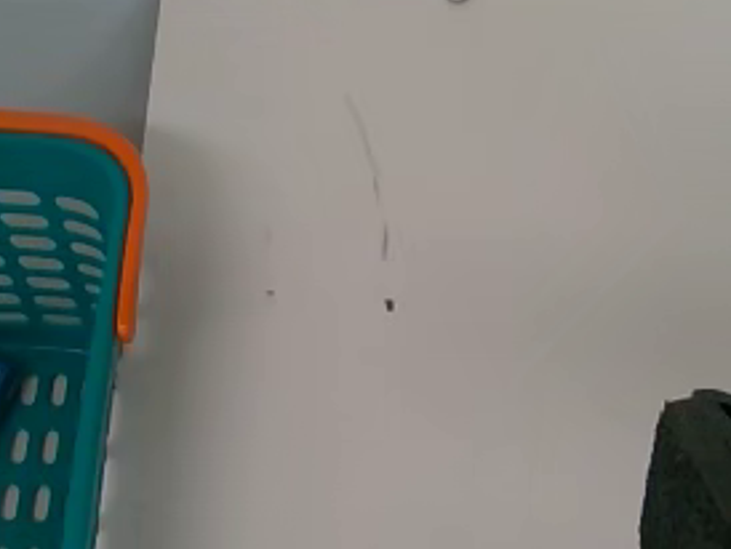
The distance from the camera to the surface at (273, 406) is 480 millimeters.
The depth of the surface at (505, 214) is 538 millimeters.
Looking at the surface at (97, 83) and the surface at (174, 30), the one further back is the surface at (97, 83).
